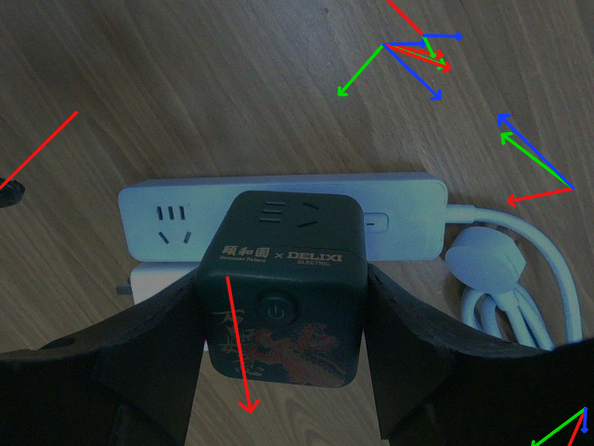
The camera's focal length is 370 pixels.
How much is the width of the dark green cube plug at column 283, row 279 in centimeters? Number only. 5.5
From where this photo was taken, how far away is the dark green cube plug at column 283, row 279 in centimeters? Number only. 11.4
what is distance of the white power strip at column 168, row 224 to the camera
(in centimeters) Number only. 20.0
